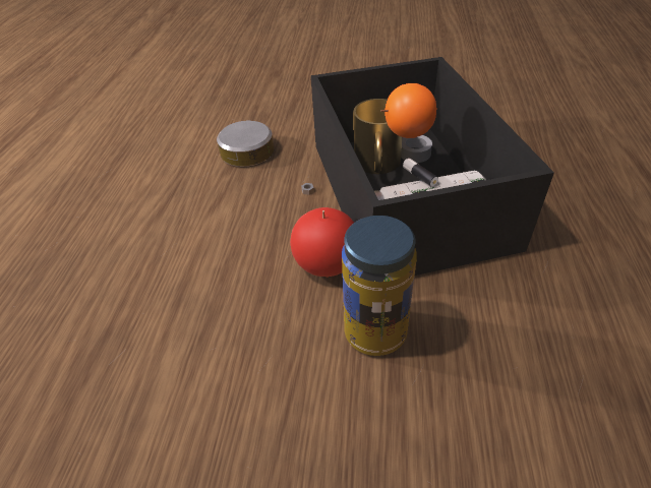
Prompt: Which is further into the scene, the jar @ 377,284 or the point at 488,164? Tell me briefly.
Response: The point at 488,164 is farther.

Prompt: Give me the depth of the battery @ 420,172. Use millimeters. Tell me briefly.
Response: I'd estimate 583 mm.

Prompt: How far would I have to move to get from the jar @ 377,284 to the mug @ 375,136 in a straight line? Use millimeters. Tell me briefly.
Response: 300 mm

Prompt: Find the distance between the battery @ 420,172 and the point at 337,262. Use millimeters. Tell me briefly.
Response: roughly 160 mm

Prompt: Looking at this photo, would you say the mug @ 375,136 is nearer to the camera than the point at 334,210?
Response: no

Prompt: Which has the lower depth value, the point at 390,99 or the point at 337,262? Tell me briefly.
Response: The point at 337,262 is closer.

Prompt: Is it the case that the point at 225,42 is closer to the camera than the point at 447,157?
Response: no

